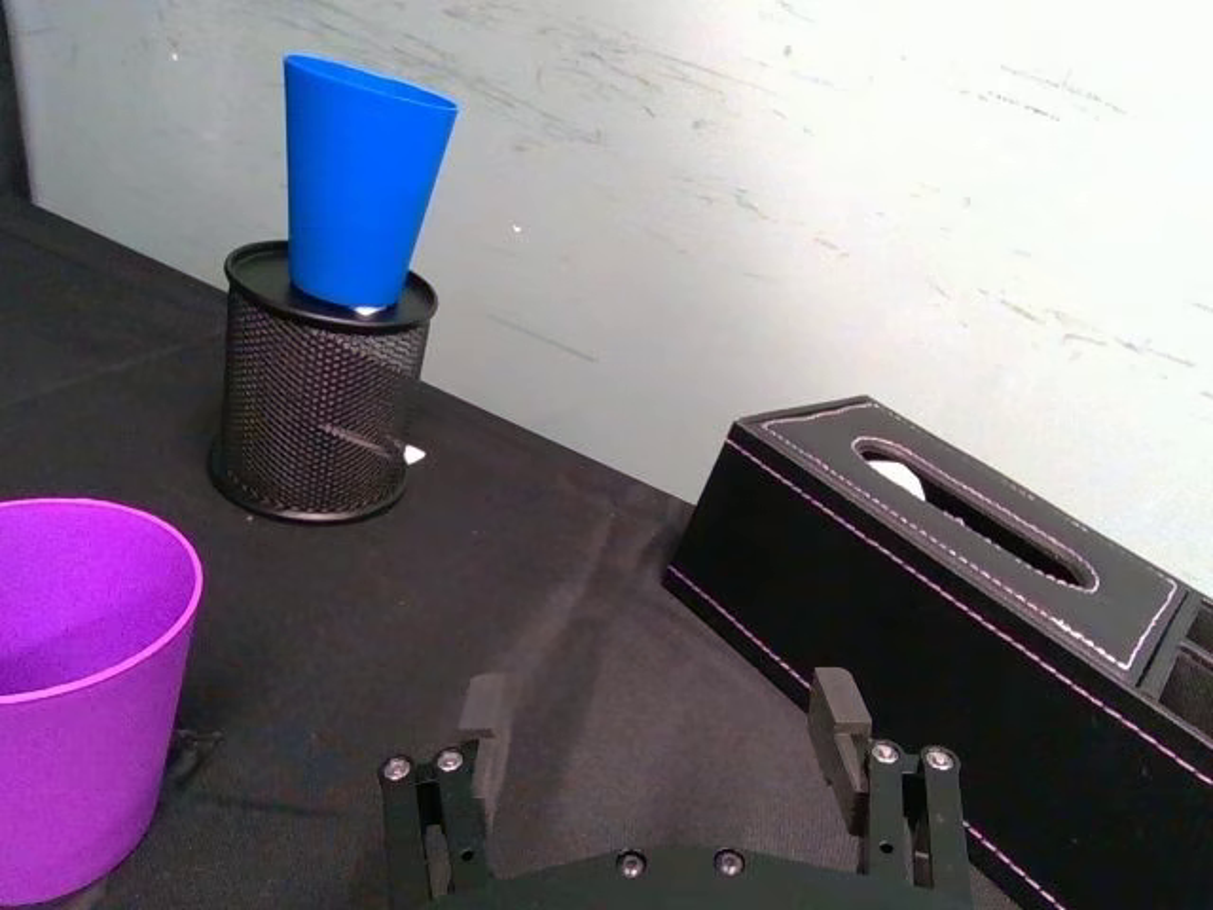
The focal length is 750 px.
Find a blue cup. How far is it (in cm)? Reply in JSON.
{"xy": [368, 133], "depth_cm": 25.9}
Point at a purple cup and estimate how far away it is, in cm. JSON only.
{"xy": [99, 579], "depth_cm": 19.3}
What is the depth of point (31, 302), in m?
0.41
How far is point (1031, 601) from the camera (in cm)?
26.5
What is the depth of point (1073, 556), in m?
0.31
